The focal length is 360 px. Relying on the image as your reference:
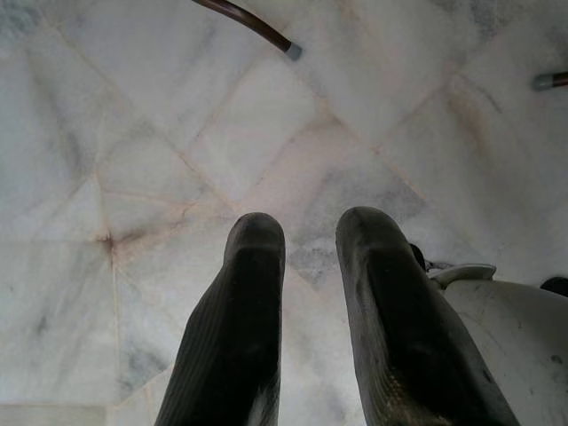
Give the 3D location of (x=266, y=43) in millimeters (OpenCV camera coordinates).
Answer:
(-35, -314, 677)

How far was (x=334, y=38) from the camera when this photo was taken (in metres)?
0.662

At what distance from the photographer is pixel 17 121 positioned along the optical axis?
0.741 meters

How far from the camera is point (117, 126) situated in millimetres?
709

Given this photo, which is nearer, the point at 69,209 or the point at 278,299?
the point at 278,299

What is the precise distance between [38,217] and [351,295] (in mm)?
821

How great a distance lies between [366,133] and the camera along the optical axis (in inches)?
25.51

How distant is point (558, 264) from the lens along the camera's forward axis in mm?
596

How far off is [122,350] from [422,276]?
0.757m

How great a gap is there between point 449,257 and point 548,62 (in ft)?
1.239

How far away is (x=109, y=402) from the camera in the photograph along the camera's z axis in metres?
0.694

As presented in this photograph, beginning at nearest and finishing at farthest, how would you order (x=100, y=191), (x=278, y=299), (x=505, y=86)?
(x=278, y=299), (x=505, y=86), (x=100, y=191)

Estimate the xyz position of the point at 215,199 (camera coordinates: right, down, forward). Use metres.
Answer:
(-0.132, -0.021, 0.678)

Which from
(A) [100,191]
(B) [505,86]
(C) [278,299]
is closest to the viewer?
(C) [278,299]

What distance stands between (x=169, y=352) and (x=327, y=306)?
31.5cm

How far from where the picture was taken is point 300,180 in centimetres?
66.0

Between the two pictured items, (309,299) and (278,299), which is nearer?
(278,299)

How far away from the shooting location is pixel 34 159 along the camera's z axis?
731 millimetres

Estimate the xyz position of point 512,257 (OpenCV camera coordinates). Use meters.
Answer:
(0.388, 0.082, 0.606)

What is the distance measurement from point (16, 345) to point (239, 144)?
24.01 inches

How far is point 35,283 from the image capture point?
72.2 cm

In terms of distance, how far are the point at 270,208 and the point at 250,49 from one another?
304 millimetres

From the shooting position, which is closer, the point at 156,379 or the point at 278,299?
the point at 278,299
